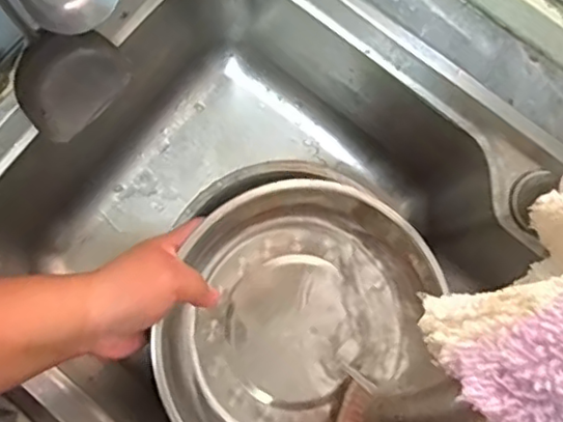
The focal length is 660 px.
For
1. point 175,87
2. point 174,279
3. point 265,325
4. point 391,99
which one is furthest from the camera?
point 175,87

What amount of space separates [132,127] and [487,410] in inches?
22.27

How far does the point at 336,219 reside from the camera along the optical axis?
49.9 cm

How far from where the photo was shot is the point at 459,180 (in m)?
0.623

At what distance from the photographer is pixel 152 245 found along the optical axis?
438 mm

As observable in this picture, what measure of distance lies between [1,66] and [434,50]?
0.360 meters

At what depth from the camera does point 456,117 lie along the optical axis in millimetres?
553

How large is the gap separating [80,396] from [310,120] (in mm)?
383

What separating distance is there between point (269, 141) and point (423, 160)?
0.596 ft

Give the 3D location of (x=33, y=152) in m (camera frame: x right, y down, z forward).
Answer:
(-0.214, -0.050, 0.560)

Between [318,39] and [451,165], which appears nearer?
[451,165]

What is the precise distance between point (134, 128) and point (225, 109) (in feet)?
0.342

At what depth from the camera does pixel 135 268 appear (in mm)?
417

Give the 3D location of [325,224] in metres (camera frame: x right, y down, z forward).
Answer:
(0.032, 0.009, 0.495)

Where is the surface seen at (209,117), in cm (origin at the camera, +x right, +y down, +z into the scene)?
(-8.1, -10.5, 73.3)

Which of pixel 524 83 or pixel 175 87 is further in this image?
pixel 175 87

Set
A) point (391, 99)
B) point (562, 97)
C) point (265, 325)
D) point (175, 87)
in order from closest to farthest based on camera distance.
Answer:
point (265, 325) < point (562, 97) < point (391, 99) < point (175, 87)

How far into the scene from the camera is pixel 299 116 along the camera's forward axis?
74.5 centimetres

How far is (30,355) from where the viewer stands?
15.11 inches

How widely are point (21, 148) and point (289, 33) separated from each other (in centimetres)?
33.2

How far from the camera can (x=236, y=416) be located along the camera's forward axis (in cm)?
47.4

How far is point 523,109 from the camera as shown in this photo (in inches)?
21.82

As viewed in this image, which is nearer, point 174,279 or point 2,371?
point 2,371
